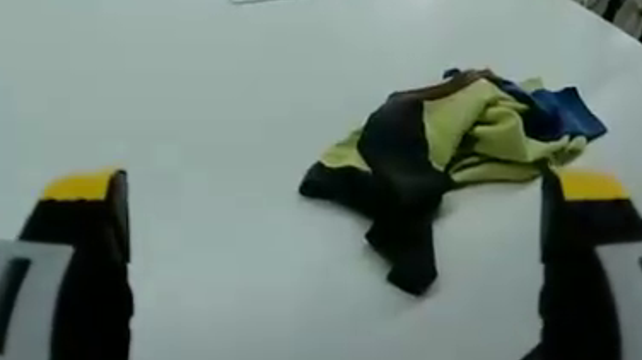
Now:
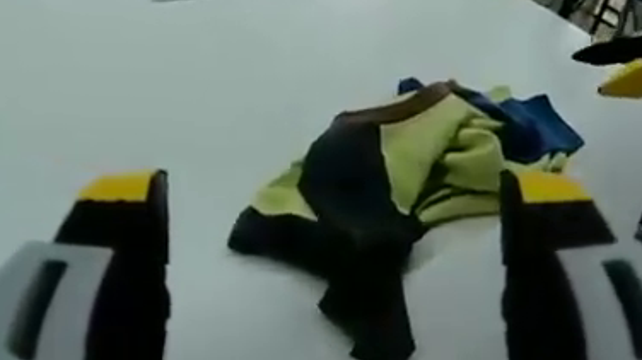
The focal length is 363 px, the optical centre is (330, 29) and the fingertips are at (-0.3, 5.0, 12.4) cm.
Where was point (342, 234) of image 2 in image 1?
[388, 183]
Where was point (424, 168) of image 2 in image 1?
[456, 136]
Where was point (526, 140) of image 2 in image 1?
[548, 123]
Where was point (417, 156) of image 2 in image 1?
[451, 126]
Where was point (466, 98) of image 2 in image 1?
[498, 84]
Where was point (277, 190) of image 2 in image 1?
[340, 149]
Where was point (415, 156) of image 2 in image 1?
[450, 126]
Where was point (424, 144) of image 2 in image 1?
[457, 117]
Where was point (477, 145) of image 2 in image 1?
[501, 121]
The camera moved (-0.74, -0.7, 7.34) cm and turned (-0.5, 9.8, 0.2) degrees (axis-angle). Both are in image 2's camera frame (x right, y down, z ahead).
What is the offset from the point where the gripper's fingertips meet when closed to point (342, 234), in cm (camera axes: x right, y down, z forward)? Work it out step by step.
Match in image 1: (388, 183)
Lens distortion: too large to triangulate
Estimated depth ≈ 19.7 cm
Right of the camera ≈ 0.8 cm
Down from the camera ≈ 12.7 cm
From the fingertips = (right, down, depth) − fingertips = (0.8, 12.7, 19.7) − (-0.3, 5.0, 12.4) = (1.1, 7.7, 7.3) cm
If I closed now, would that point be between the fingertips? no
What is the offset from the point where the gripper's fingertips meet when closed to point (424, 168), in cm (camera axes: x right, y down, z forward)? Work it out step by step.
Match in image 1: (456, 136)
Lens distortion: large, but it has little effect on this depth
With the camera's turn undone = (456, 136) rotated by (0.5, -9.8, -0.2) degrees = (390, 128)
Parallax in y = 128 − 168 = -40 px
Pixels from centre = 128 − 29 = 99 px
Depth = (focal length × move down − pixels from centre × move ahead) ÷ parallax = (363 × (-0.7) − 99 × 7.34) ÷ (-40) = (-254.1 − 726.66) ÷ (-40) = -980.76 ÷ (-40) = 24.5 cm
Right of the camera ≈ 6.9 cm
Down from the camera ≈ 10.2 cm
From the fingertips = (right, down, depth) − fingertips = (6.9, 10.2, 24.5) − (-0.3, 5.0, 12.4) = (7.2, 5.2, 12.1) cm
If I closed now, would that point be between the fingertips? no
